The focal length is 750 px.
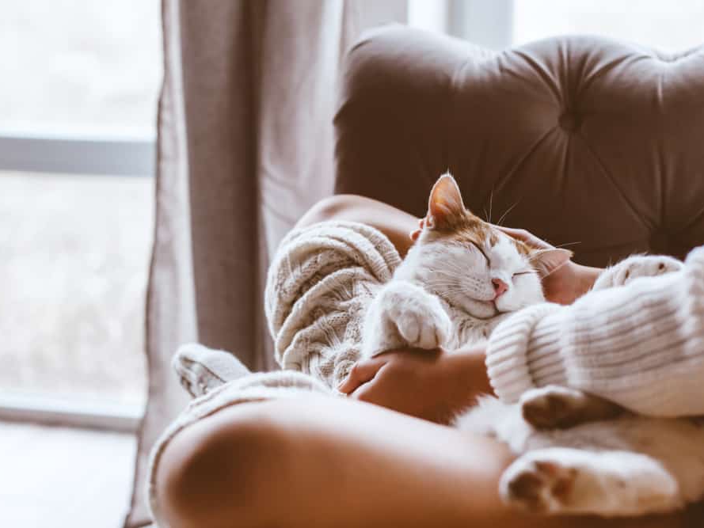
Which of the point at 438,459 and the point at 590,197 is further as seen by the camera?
the point at 590,197

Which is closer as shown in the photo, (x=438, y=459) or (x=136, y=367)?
(x=438, y=459)

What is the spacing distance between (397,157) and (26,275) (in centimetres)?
134

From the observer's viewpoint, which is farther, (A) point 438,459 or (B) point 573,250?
(B) point 573,250

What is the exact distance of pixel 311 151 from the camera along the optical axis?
1.40m

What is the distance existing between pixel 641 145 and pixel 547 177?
0.12 meters

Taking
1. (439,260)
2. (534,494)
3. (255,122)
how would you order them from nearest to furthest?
(534,494) < (439,260) < (255,122)

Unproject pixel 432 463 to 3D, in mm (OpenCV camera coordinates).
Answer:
(57, 140, 524)

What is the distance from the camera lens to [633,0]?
4.40 feet

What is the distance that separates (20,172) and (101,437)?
0.69m

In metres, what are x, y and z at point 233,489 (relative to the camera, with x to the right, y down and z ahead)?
(-0.08, 0.15, 0.49)

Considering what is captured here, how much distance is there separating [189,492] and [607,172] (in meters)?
0.68

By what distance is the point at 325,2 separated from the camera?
1.32 m

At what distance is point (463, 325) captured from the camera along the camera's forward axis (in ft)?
2.73

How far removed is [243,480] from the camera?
49 centimetres

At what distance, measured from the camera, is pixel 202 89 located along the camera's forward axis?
1.38m

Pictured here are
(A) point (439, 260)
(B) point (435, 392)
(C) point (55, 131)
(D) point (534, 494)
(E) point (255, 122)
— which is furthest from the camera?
(C) point (55, 131)

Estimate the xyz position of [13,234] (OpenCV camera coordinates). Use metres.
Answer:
(-0.90, -0.08, 1.96)

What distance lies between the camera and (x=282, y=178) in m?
1.40

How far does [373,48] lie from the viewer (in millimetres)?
1085

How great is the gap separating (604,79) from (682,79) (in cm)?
9

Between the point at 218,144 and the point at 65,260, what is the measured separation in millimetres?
774

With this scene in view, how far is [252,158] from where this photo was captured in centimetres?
144
